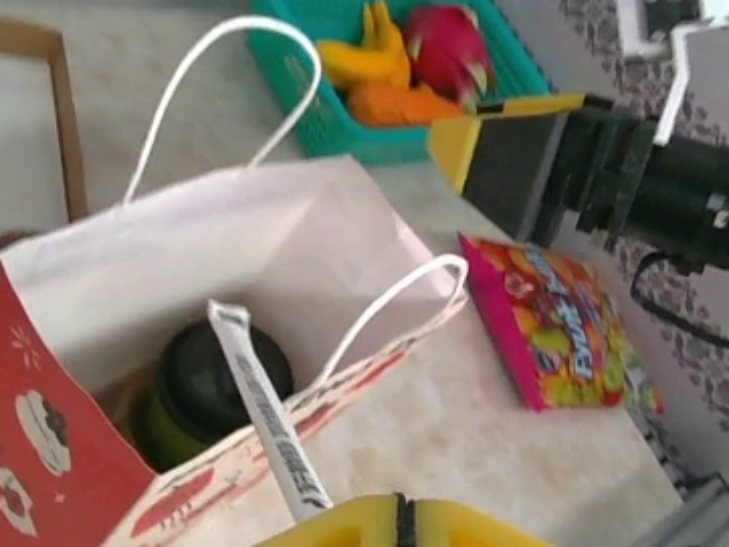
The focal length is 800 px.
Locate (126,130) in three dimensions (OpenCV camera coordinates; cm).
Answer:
(-21.7, -13.2, 73.4)

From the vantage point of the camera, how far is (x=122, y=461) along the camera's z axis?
31.2 centimetres

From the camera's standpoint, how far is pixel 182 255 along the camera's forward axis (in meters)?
0.45

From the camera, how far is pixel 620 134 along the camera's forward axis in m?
0.33

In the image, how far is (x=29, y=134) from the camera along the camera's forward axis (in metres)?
0.66

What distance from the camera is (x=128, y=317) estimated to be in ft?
1.57

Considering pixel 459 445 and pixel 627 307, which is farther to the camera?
pixel 627 307

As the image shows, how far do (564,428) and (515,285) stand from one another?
0.16m

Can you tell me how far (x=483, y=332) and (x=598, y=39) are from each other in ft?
1.25

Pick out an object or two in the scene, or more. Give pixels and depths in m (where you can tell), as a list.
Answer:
- candy packet (560, 325): 0.812 m
- olive-green takeout coffee cup (217, 378)
- stick (267, 410)

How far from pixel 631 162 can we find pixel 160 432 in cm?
33.5

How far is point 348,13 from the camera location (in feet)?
3.13

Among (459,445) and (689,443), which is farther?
(689,443)

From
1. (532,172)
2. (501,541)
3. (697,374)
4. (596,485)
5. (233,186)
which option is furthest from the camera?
(697,374)

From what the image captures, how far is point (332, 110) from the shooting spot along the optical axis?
2.422ft

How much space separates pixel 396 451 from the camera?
0.70m

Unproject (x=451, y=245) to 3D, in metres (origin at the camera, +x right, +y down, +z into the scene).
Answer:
(0.097, -0.032, 0.881)

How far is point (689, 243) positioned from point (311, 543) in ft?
1.06
